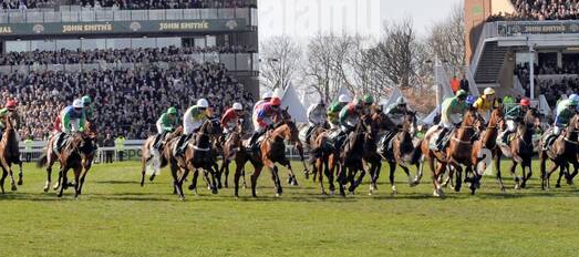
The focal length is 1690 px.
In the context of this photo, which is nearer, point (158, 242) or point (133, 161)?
point (158, 242)

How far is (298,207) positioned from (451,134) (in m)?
3.71

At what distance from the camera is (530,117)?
27522 millimetres

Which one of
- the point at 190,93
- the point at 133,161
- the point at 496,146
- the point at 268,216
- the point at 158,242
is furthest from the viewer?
the point at 190,93

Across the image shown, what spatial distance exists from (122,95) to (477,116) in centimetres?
2983

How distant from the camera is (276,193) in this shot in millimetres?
27044

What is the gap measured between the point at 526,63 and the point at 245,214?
38983 millimetres

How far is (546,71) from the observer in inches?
2338

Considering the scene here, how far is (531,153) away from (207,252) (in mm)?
11979

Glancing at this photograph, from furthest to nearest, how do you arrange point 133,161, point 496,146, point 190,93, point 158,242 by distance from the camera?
point 190,93 → point 133,161 → point 496,146 → point 158,242

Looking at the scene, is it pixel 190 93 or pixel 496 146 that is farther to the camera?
pixel 190 93

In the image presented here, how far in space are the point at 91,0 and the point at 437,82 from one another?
1600 centimetres

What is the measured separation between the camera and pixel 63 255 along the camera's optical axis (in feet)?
54.3

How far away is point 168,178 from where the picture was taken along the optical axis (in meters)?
32.5

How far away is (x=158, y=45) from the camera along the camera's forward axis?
6062cm

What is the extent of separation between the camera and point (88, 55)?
59585mm

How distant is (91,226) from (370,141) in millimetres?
6789

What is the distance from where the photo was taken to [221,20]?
2363 inches

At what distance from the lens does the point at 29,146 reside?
4389cm

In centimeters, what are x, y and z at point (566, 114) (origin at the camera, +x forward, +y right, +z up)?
(2855, 469, 23)

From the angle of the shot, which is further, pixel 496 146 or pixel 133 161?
pixel 133 161

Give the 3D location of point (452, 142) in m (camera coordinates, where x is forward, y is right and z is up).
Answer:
(25.86, 2.49, -0.21)

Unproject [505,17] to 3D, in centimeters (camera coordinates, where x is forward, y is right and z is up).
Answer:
(5703, 732, 377)
